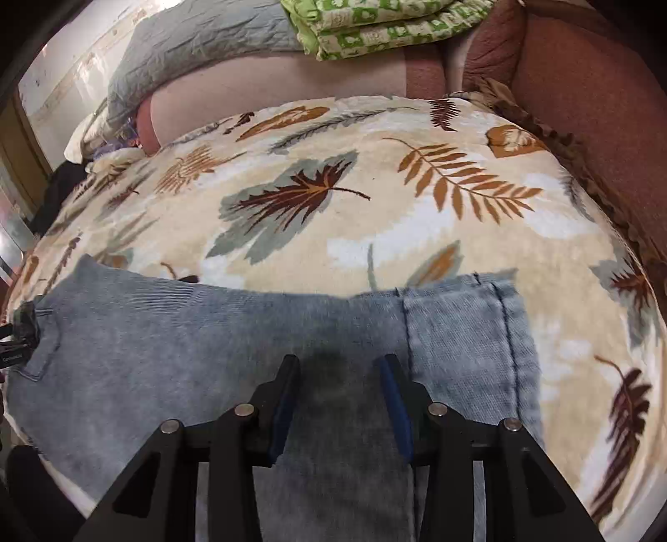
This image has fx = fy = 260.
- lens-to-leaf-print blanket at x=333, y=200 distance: 213 mm
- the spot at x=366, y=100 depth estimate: 398 mm
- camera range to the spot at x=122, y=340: 141 mm
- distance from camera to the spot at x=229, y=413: 72 mm
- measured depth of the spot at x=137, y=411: 111 mm
